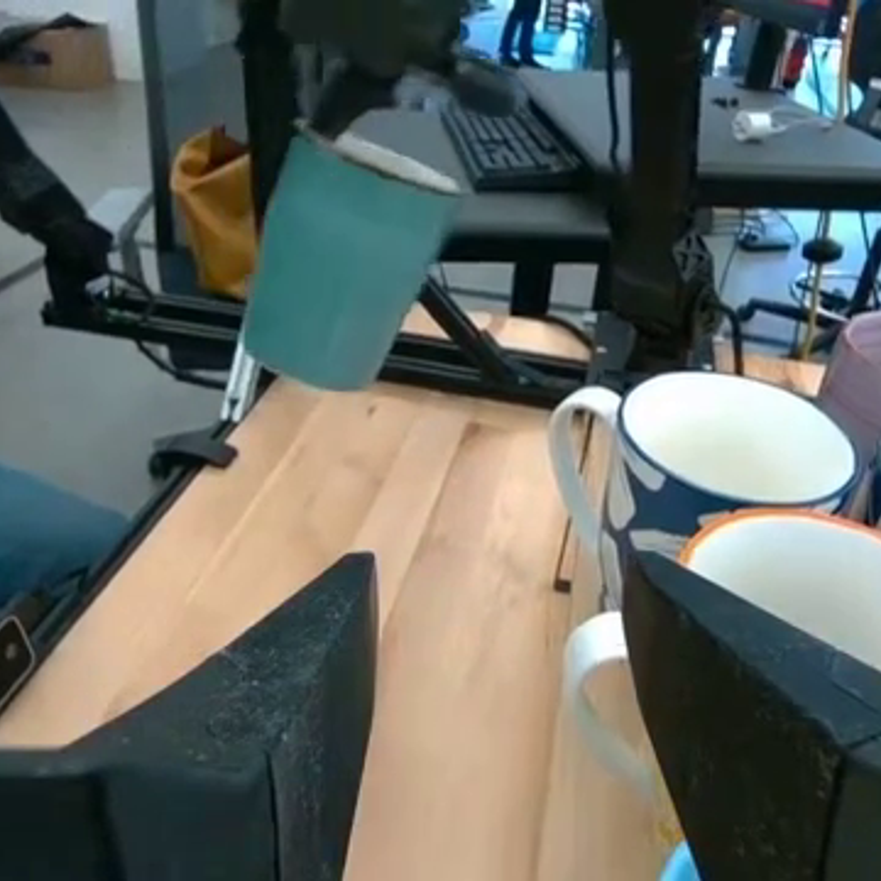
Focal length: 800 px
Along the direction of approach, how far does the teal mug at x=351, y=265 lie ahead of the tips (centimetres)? About 30.6 cm
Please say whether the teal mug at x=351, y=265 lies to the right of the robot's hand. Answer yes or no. No
